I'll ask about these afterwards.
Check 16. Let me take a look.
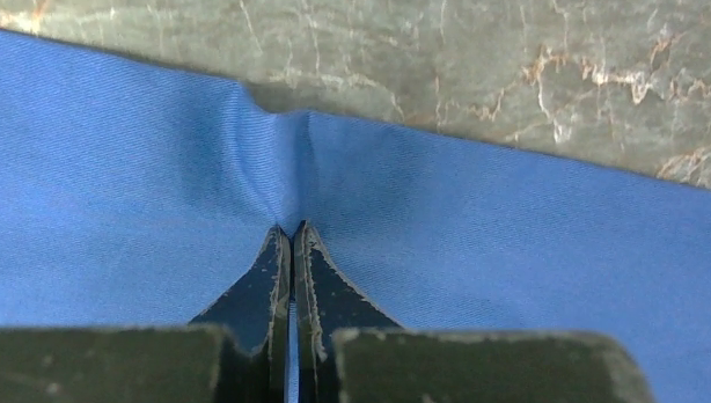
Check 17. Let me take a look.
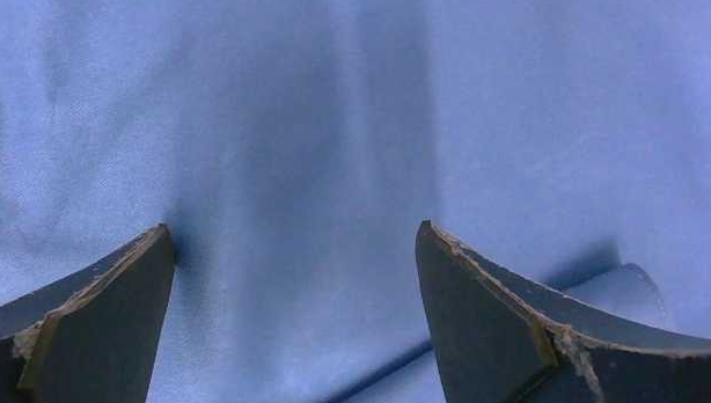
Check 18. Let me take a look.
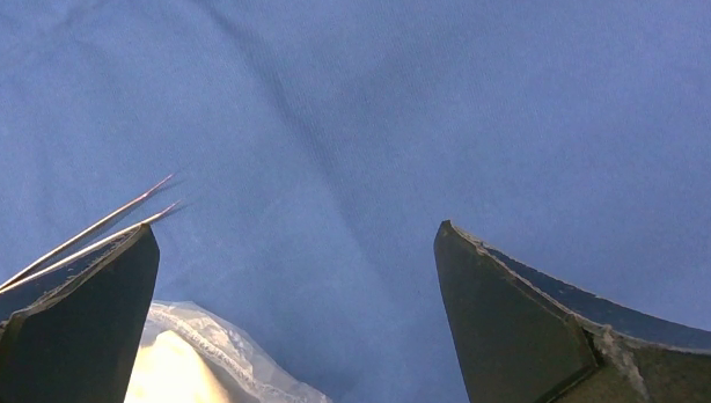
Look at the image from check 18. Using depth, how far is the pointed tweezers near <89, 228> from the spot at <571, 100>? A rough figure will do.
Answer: My estimate is 227 millimetres.
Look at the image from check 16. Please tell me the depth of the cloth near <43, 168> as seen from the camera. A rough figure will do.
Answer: Looks like 136 millimetres.
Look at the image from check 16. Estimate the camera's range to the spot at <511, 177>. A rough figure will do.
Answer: Looks like 156 millimetres.
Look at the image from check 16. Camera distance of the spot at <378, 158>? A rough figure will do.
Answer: That's 148 millimetres.
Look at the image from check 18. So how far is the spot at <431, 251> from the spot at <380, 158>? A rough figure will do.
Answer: That's roughly 48 millimetres.
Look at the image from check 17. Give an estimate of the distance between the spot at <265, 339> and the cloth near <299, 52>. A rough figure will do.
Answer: roughly 92 millimetres
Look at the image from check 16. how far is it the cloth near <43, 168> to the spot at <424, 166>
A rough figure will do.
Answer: Straight line: 112 millimetres.
